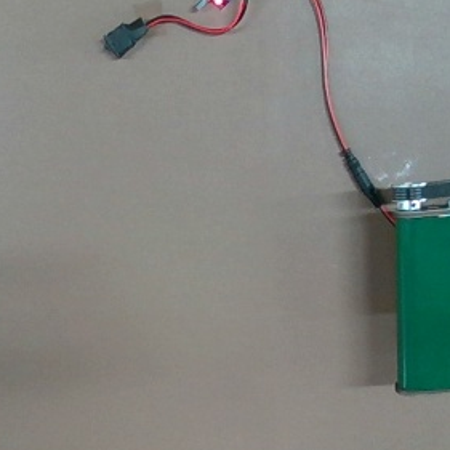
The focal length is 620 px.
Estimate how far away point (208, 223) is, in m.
0.57
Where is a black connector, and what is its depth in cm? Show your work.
Position in the image: (124, 36)
Endpoints: (107, 50), (143, 21)
Size in the image = √((143 - 107)² + (50 - 21)²) = 46 px
Actual size ≈ 3.9 cm
Distance from the camera = focal length × actual size / size in the image = 620 × 3.9 / 46 = 52.6 cm
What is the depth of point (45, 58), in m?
0.54
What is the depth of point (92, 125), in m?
0.55
